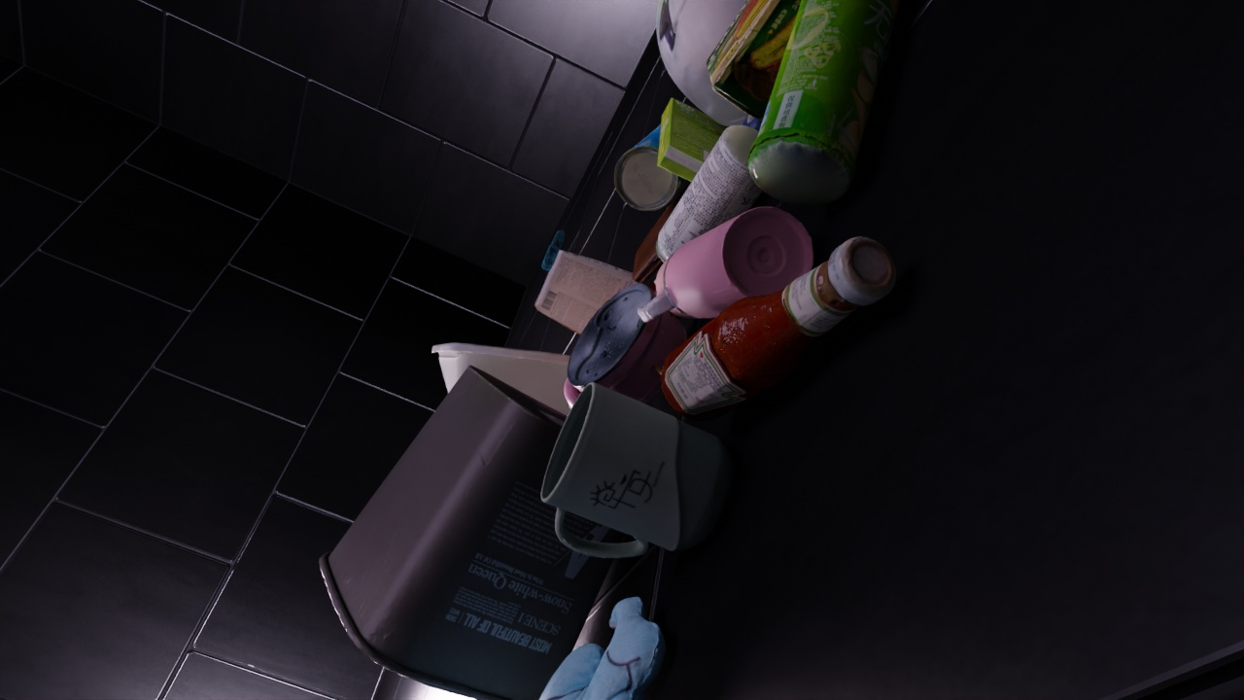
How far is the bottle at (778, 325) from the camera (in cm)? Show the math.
Opposite edges: (673, 408), (879, 243)
True size: about 15.9 cm
Size in the image = sqrt((879 - 673)^2 + (408 - 243)^2) = 264 px
Focal length: about 890 px
Depth = focal length * true size / size in the image = 890 * 15.9 / 264 = 53.6 cm
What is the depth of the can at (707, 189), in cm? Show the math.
Opposite edges: (750, 126), (663, 262)
True size: about 14.8 cm
Size in the image = sqrt((750 - 663)^2 + (262 - 126)^2) = 161 px
Depth = focal length * true size / size in the image = 890 * 14.8 / 161 = 81.8 cm
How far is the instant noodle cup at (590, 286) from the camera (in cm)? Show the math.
Opposite edges: (559, 250), (629, 285)
True size: about 9.4 cm
Size in the image = sqrt((629 - 559)^2 + (285 - 250)^2) = 78 px
Depth = focal length * true size / size in the image = 890 * 9.4 / 78 = 107.3 cm
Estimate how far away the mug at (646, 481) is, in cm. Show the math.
Opposite edges: (552, 449), (719, 517)
True size: about 11.9 cm
Size in the image = sqrt((719 - 552)^2 + (517 - 449)^2) = 180 px
Depth = focal length * true size / size in the image = 890 * 11.9 / 180 = 58.8 cm
